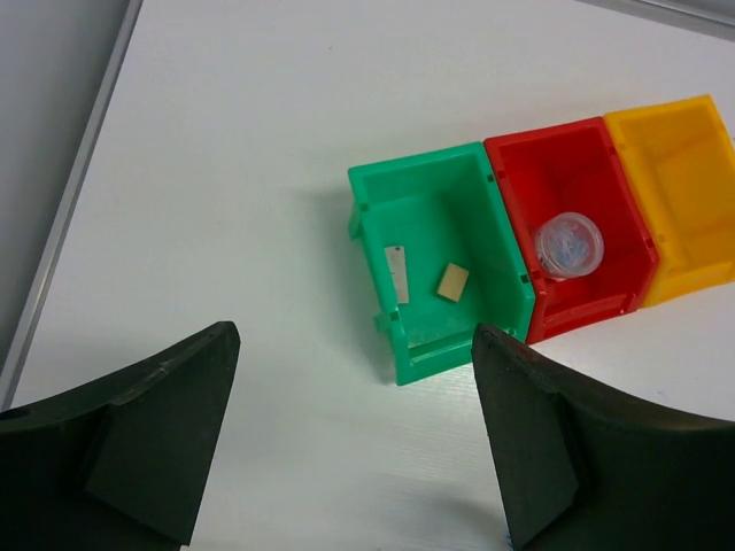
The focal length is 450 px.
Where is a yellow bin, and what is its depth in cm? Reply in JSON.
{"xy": [674, 146], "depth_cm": 46.2}
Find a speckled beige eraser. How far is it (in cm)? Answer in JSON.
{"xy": [453, 284], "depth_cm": 41.0}
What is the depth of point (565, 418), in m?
0.079
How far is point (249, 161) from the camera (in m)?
0.424
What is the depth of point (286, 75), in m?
0.449
